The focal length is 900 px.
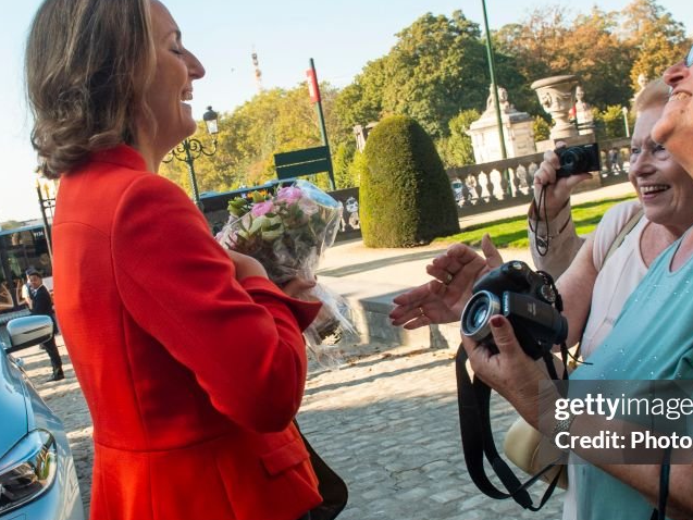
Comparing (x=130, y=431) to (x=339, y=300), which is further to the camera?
(x=339, y=300)

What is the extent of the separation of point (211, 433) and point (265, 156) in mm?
79189

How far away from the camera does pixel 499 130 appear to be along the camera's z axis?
36.0m

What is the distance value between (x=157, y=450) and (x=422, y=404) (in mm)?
6372

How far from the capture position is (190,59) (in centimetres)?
221

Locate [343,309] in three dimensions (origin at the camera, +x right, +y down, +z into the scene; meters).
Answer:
(-0.01, 0.17, 3.14)

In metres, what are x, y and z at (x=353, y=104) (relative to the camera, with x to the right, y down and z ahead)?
(0.60, -12.79, 75.25)

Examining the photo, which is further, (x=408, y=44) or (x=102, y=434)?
(x=408, y=44)

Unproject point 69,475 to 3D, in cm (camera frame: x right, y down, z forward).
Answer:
(-125, 98, 418)

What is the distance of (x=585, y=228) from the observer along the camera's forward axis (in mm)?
16556

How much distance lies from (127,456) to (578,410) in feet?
3.06

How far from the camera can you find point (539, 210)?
324cm

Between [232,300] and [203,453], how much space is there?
34cm

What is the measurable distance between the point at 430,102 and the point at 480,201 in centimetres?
4166

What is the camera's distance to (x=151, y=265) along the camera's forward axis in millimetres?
1751

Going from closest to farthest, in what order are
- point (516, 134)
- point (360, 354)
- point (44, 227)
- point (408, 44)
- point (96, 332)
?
point (96, 332) < point (360, 354) < point (44, 227) < point (516, 134) < point (408, 44)

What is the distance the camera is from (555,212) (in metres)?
3.24

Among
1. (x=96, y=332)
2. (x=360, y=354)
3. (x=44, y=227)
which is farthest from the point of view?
(x=44, y=227)

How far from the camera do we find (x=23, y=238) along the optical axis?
31068mm

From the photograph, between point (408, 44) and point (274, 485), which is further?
point (408, 44)

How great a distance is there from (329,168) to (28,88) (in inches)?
1113

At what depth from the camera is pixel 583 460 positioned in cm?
166

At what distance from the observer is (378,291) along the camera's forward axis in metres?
12.8
